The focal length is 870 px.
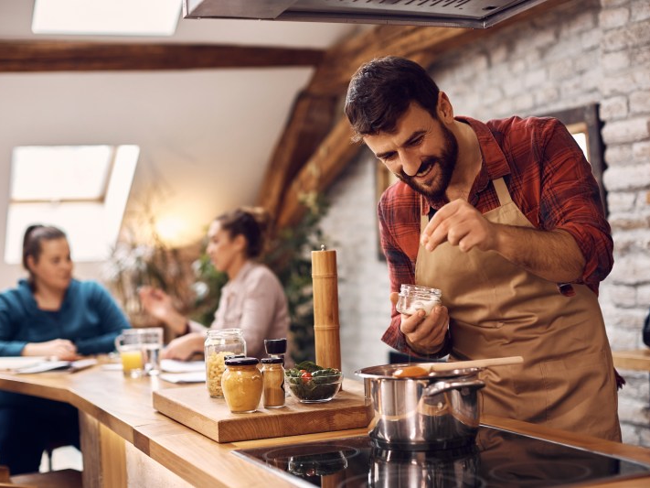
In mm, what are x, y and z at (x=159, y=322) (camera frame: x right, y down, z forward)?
(-1284, 610, 6701)

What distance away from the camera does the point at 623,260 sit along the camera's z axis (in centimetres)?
406

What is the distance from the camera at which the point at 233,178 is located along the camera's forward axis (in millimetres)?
7294

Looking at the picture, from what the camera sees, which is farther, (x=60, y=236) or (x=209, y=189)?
(x=209, y=189)

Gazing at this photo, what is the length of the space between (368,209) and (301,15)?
4626 mm

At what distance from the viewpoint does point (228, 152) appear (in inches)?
277

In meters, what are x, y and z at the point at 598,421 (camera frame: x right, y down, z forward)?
(0.64, 0.41, 2.03)

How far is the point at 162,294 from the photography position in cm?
419

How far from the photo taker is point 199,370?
3341 millimetres

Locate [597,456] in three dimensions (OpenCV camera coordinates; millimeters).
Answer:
(462, 360, 1476)

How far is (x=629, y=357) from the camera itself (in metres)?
3.50

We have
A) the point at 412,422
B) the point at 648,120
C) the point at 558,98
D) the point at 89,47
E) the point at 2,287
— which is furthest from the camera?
the point at 2,287

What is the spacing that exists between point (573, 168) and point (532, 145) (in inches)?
5.0

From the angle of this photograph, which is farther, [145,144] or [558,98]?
[145,144]

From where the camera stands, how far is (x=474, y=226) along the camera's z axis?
1671 millimetres

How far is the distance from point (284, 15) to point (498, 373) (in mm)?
999

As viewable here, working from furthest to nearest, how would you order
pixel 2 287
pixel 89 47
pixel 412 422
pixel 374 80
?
pixel 2 287 → pixel 89 47 → pixel 374 80 → pixel 412 422

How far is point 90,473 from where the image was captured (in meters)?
2.83

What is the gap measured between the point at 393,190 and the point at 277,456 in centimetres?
93

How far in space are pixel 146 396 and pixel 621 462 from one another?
5.49ft

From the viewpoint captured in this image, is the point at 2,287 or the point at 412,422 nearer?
the point at 412,422

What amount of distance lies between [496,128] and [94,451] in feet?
5.32

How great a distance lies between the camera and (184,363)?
3.57 m
